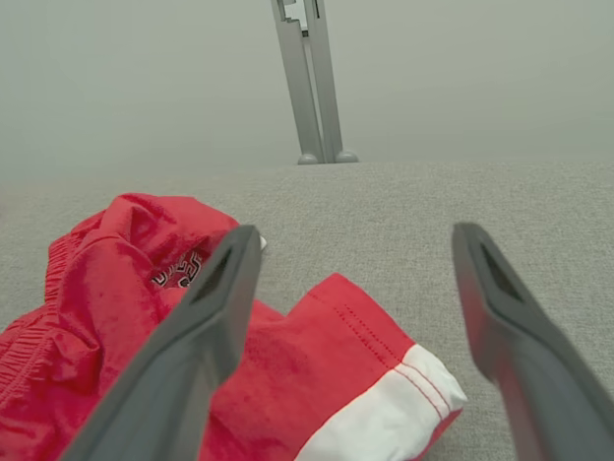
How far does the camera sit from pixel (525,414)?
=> 70 millimeters
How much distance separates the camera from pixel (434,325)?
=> 294 millimeters
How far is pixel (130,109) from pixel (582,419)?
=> 925 millimeters
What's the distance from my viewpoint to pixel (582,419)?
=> 65 millimeters
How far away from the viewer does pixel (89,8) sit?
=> 795 millimeters
